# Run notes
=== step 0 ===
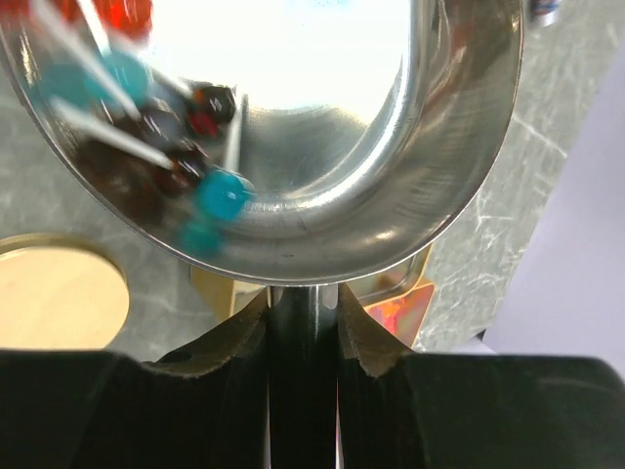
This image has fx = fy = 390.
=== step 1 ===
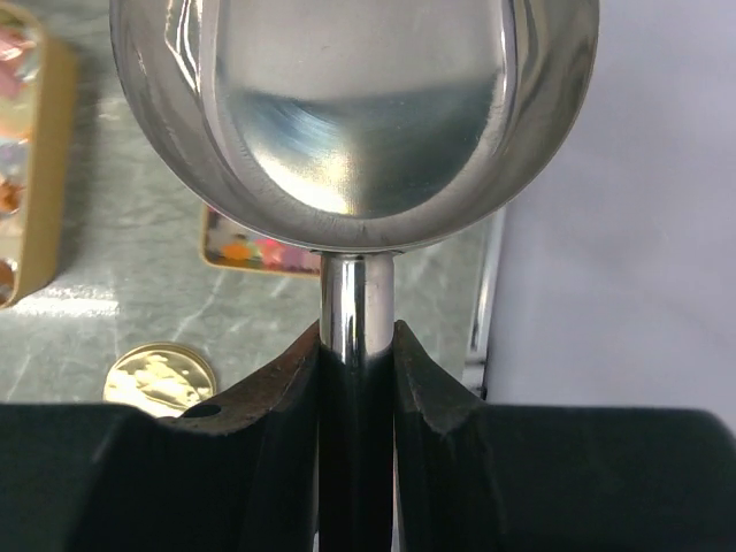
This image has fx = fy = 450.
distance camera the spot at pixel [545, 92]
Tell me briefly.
Its depth is about 12.1 centimeters.
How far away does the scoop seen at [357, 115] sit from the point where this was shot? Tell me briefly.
Maybe 11.9 centimeters.
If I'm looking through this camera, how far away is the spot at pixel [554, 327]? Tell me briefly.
Estimated at 40.1 centimeters.
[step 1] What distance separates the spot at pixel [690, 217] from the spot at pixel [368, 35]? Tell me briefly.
Looks like 25.8 centimeters.
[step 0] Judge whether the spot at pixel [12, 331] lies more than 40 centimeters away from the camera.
no
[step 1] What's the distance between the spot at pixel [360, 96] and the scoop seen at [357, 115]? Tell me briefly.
approx 0.5 centimeters
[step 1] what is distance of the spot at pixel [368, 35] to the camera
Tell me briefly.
Close to 11.8 centimeters.
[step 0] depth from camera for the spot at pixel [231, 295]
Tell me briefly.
Close to 21.7 centimeters.
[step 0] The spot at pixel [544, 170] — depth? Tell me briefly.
The camera is 55.3 centimeters from the spot at pixel [544, 170].
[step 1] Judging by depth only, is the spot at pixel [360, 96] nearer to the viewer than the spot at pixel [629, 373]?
yes
